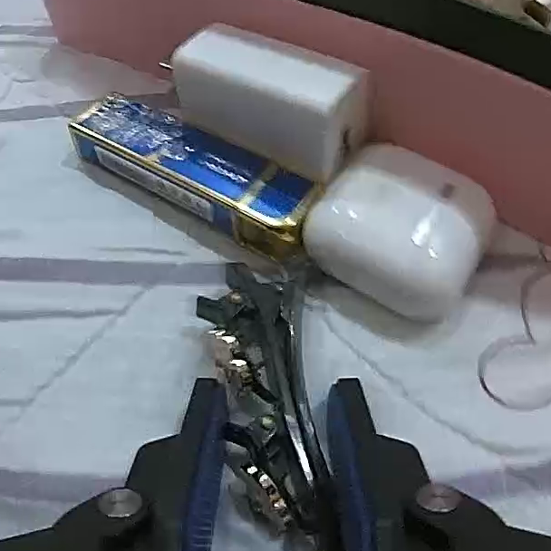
<question>If the white earbud case at 398,227 gets towed away from the middle of the image, which side goes first, right or left?</question>
<answer>Right</answer>
<question>If a level laser beam moves downward across the image from its top, which of the black jewelled hair clip or the white charger does it cross first?</question>
<answer>The white charger</answer>
